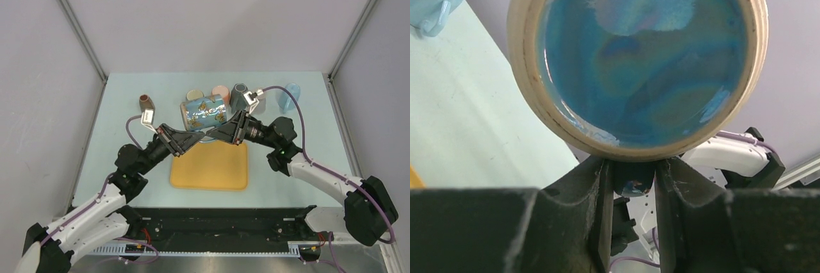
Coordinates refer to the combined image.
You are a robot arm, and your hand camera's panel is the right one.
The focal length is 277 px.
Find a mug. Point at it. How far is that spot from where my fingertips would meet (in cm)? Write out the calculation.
Where the fingertips would meet: at (635, 138), depth ≈ 14.9 cm
Mug: at (643, 40), depth ≈ 9.3 cm
Ahead = object depth − fingertip depth = 9.3 − 14.9 = -5.6 cm
Right of the fingertips ≈ 0.4 cm
Down from the fingertips ≈ -4.0 cm
Distance = √(ahead² + right² + down²) = √((-5.6)² + 0.4² + (-4.0)²) = 6.9 cm
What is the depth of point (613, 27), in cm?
9.1
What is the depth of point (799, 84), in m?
0.76
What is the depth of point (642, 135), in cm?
9.9
